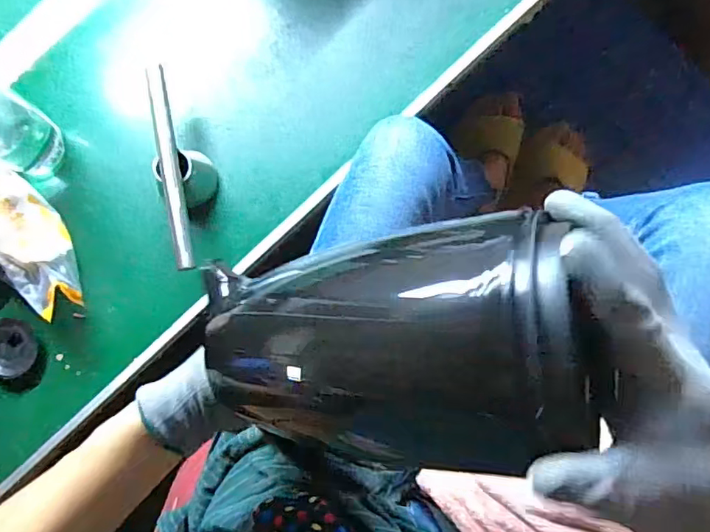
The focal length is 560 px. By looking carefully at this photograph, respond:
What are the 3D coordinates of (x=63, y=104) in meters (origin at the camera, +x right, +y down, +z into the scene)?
(-0.320, -0.177, 0.589)

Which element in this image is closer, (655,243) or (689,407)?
(689,407)

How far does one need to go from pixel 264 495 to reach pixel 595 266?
0.342m

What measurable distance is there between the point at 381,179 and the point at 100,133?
334 mm

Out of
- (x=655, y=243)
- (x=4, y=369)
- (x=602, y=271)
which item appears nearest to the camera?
(x=602, y=271)

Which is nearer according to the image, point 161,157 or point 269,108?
point 161,157

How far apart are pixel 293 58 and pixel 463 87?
34.3 centimetres

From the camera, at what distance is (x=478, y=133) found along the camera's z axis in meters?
0.880

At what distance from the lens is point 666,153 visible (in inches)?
45.06

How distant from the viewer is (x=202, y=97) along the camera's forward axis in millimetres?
592

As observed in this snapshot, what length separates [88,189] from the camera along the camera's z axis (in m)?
0.595

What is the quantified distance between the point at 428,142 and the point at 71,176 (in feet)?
1.276

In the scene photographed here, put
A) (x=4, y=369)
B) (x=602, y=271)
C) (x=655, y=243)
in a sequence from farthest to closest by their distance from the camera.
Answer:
1. (x=4, y=369)
2. (x=655, y=243)
3. (x=602, y=271)

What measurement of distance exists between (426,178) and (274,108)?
7.87 inches

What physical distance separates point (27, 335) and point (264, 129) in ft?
1.095

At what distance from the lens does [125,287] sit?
0.586 metres

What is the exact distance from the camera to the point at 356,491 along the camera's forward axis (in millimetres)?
453

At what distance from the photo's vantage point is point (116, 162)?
60.5 cm

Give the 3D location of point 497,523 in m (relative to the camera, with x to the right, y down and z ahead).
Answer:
(0.117, 0.216, 0.468)

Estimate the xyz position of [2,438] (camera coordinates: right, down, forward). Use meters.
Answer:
(-0.377, 0.184, 0.551)

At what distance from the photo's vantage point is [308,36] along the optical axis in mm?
605

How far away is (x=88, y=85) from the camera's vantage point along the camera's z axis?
23.53 inches
